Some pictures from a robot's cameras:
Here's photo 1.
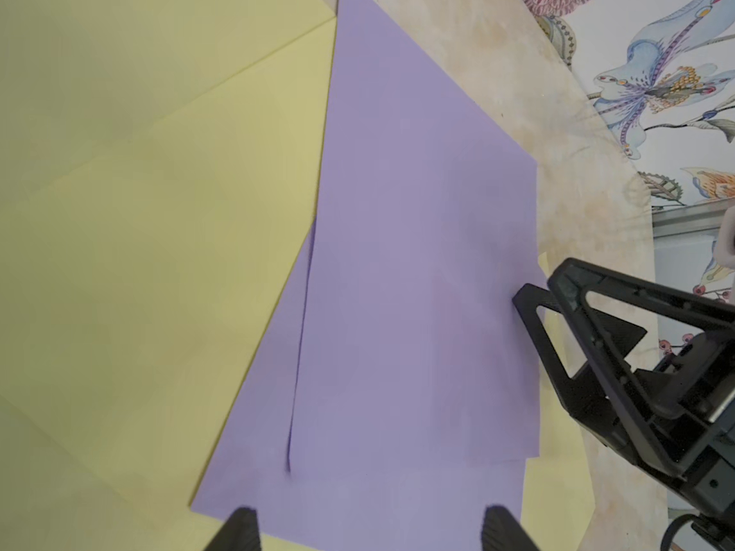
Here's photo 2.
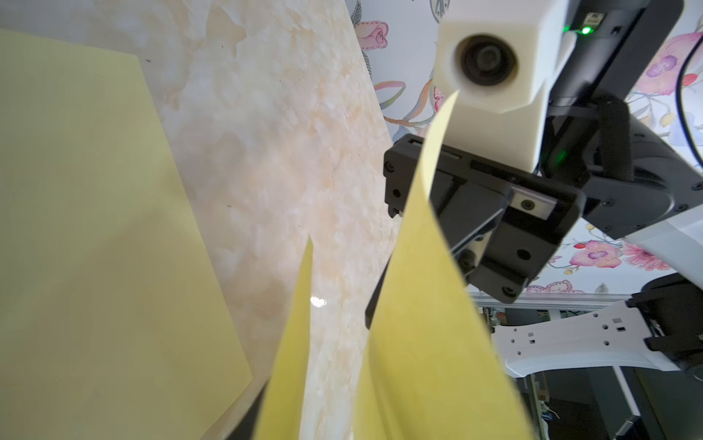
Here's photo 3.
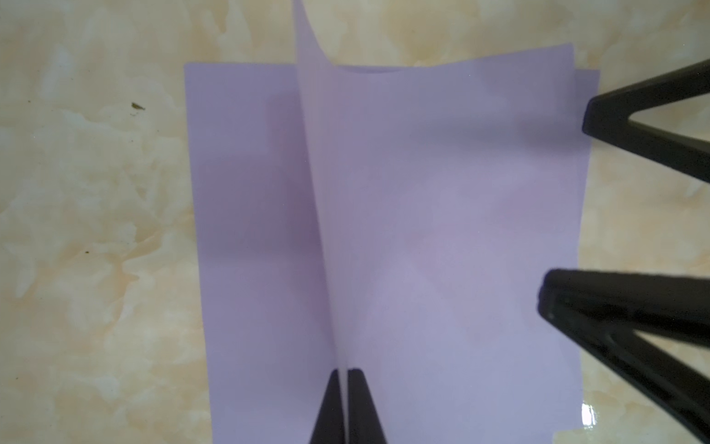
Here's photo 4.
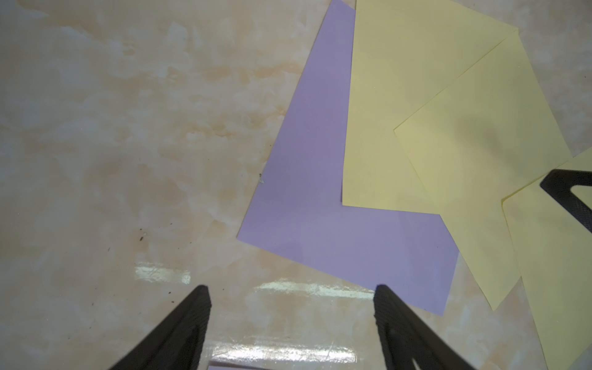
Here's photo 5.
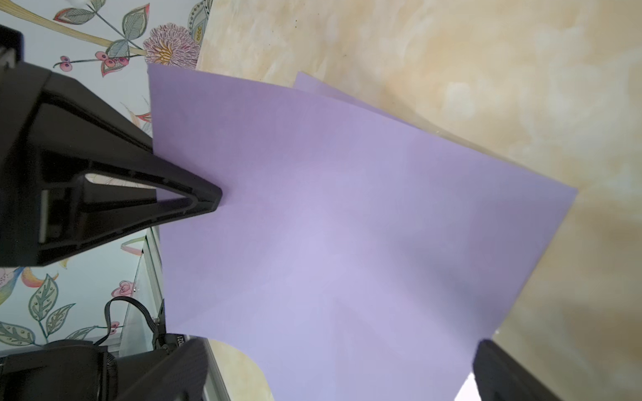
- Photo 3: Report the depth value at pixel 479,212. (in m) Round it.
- 0.16 metres.
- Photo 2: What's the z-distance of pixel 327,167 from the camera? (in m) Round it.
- 0.29 metres.
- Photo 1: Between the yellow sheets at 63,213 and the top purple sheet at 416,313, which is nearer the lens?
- The yellow sheets.
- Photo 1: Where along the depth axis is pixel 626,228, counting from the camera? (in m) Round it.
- 0.49 metres.
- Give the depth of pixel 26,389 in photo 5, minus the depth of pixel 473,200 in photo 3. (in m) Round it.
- 0.09 metres.
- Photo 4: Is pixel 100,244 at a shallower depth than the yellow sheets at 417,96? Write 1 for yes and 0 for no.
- 1
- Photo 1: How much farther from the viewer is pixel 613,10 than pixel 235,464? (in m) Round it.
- 0.21 metres.
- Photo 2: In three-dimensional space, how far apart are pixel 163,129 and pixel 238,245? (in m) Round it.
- 0.08 metres.
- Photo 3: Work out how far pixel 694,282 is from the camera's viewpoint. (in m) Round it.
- 0.06 metres.
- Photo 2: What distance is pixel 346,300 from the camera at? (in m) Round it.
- 0.29 metres.
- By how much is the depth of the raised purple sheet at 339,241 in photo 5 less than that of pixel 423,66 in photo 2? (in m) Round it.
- 0.32 metres.
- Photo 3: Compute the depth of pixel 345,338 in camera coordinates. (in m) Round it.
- 0.17 metres.
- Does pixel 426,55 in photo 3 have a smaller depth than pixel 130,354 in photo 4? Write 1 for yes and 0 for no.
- 0
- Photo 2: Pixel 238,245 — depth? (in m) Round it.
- 0.17 metres.
